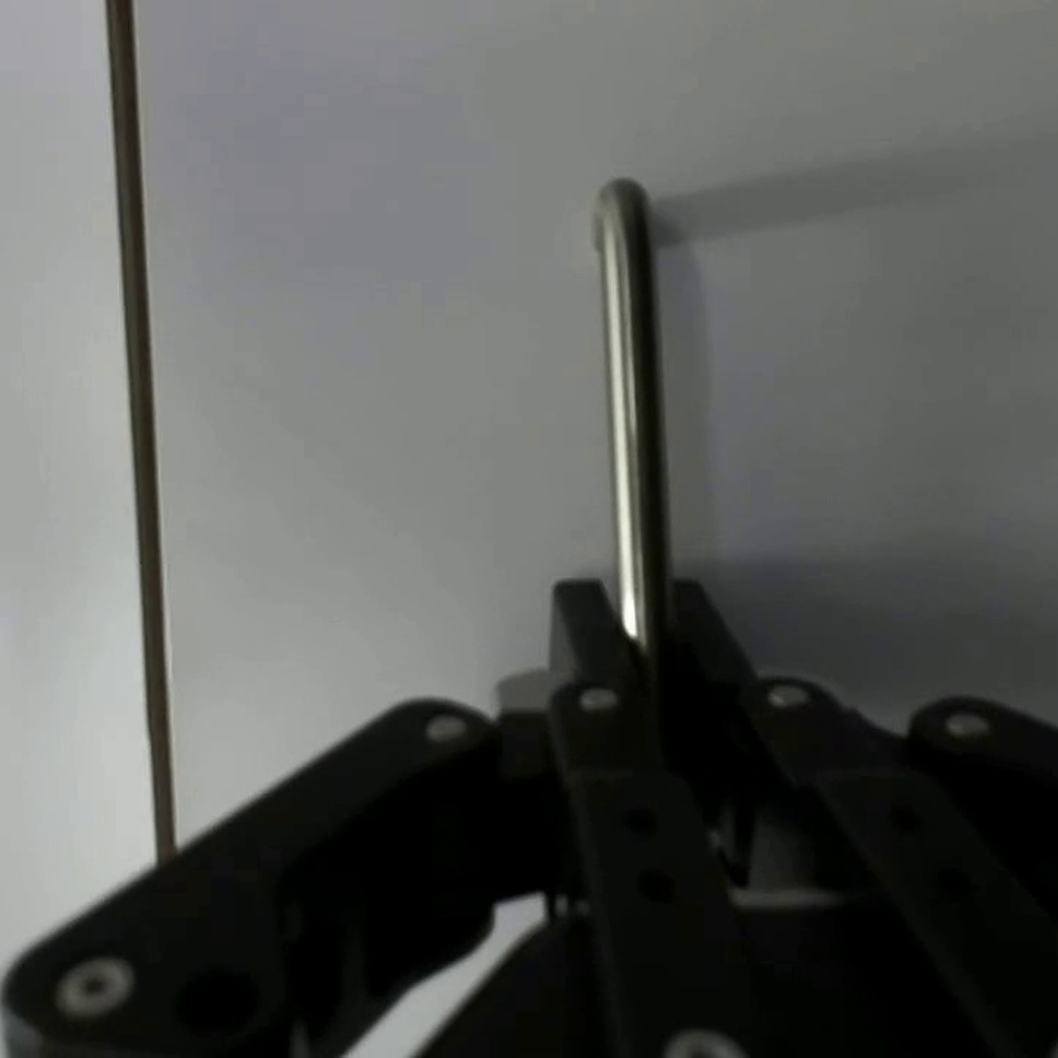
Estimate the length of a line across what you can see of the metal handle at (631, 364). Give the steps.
True span ≈ 7.9 cm
Opposite edges: (619, 179), (651, 662)
Span in pixels = √((651 − 619)² + (662 − 179)²) = 484 px
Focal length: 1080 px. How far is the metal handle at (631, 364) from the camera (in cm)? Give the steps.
Distance from the camera = focal length × true span ÷ span in pixels = 1080 × 7.9 ÷ 484 = 17.6 cm
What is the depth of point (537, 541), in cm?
18.5
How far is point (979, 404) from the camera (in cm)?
17.0
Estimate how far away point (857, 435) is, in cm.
17.3
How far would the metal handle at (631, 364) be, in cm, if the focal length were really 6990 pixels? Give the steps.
Distance from the camera = focal length × true span ÷ span in pixels = 6990 × 7.9 ÷ 484 = 114.1 cm
